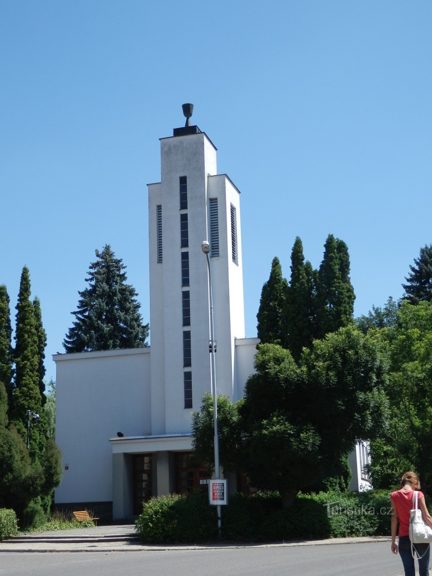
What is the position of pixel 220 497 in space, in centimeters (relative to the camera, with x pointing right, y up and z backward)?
(13, -670, -2205)

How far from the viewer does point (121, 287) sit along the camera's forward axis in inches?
2109

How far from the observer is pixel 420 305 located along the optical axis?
35812 mm

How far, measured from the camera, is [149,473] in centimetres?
3444

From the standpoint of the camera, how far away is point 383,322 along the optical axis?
54.4 m

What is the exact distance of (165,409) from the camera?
1347 inches

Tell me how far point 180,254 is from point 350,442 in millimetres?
15485

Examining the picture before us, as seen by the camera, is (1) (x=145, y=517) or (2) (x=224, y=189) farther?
(2) (x=224, y=189)

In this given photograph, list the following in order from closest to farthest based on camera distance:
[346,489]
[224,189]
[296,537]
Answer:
[296,537] → [346,489] → [224,189]

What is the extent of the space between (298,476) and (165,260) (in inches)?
642

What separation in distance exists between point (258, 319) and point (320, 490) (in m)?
9.72

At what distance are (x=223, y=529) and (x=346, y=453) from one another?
4860 millimetres

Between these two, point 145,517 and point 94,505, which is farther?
point 94,505

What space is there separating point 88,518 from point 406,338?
17018 mm

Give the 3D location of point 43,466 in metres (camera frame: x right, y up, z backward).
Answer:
(-6.84, -7.07, -27.31)

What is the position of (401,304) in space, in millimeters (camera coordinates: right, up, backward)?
(10323, -909, -38250)

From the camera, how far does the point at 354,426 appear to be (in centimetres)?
2239

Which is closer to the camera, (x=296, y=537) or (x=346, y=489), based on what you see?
(x=296, y=537)

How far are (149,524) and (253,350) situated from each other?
13.6 metres

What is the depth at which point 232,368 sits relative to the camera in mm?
33594

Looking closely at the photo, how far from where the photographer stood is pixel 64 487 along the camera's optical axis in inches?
1385

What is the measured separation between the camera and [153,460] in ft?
111

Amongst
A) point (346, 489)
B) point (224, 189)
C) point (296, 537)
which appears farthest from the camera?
point (224, 189)
